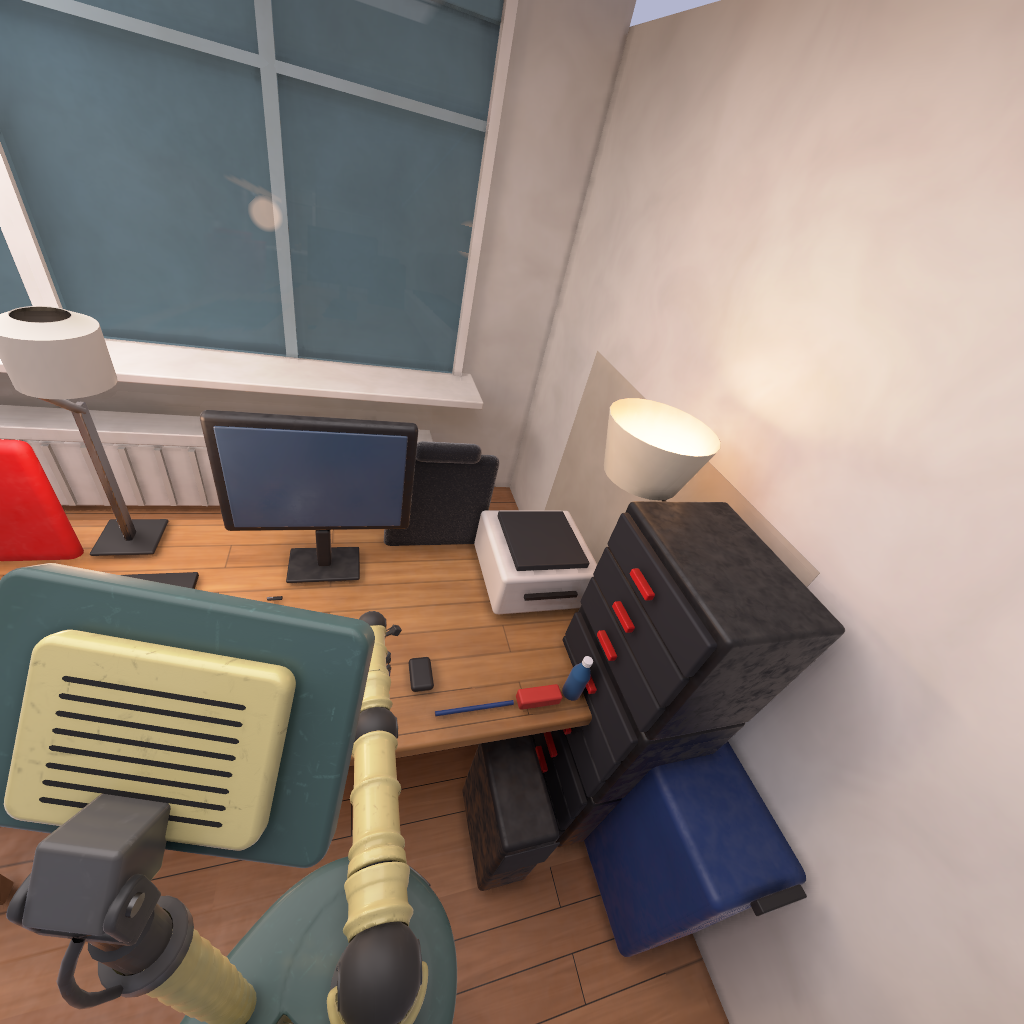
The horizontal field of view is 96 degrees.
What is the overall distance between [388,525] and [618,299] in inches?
62.49

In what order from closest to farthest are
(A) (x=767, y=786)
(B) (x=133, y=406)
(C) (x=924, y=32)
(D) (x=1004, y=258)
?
(D) (x=1004, y=258), (C) (x=924, y=32), (A) (x=767, y=786), (B) (x=133, y=406)

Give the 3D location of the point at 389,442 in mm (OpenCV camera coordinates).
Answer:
(-399, -226, 1482)

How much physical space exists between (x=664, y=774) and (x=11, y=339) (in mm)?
1982

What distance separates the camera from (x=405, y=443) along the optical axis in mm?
1499

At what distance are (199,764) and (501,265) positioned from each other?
2.909 m

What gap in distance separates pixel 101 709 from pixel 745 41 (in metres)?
2.358

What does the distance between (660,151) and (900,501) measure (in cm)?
177.2

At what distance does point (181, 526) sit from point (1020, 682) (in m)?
2.501

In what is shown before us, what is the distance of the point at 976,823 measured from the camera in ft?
3.157

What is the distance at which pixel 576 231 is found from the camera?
269.0cm

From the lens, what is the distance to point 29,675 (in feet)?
0.999

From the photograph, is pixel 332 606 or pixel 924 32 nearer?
pixel 924 32

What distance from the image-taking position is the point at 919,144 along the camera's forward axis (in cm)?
105.9

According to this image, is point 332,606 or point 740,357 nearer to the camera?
point 740,357

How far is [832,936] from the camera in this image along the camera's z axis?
49.26 inches

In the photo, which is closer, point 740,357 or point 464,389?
point 740,357

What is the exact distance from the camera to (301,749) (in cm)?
33.7

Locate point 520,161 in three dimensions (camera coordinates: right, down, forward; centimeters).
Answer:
(4.5, -185.2, 240.6)

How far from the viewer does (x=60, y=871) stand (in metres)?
0.266

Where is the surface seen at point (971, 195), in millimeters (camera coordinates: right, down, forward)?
(979, -674, 970)

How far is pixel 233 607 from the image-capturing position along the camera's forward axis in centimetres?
33.3

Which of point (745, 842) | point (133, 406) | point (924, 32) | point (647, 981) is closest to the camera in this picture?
point (924, 32)
